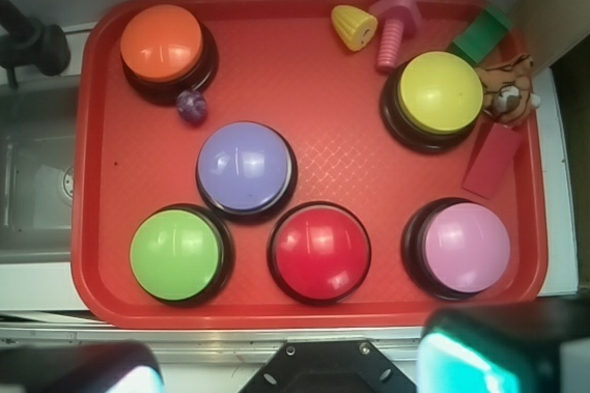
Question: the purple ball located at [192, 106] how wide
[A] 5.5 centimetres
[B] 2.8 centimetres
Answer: [B] 2.8 centimetres

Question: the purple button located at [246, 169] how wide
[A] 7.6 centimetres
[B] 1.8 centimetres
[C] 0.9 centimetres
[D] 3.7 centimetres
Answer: [A] 7.6 centimetres

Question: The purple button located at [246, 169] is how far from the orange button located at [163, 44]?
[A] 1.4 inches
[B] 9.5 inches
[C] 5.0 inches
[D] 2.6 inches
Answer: [C] 5.0 inches

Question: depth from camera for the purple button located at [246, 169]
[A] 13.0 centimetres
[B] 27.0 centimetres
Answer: [B] 27.0 centimetres

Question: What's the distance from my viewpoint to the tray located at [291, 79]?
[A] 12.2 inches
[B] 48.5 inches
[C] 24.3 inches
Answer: [A] 12.2 inches

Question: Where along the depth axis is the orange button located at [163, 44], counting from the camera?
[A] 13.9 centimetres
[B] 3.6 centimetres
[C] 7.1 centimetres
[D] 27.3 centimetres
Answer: [D] 27.3 centimetres

